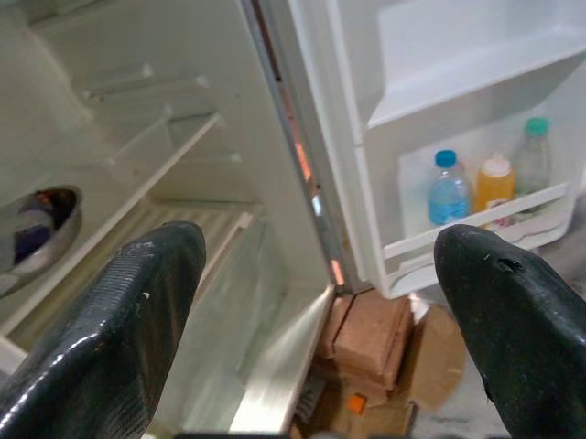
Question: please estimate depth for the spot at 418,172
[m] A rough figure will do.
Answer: 0.60 meters.

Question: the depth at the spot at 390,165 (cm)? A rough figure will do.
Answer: 58 centimeters.

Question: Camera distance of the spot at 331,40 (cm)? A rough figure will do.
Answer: 38 centimeters.

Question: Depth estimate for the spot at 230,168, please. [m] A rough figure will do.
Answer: 0.61 meters.

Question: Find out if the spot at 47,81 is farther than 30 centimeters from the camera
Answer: Yep.

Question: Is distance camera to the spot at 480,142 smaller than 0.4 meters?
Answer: Nope.

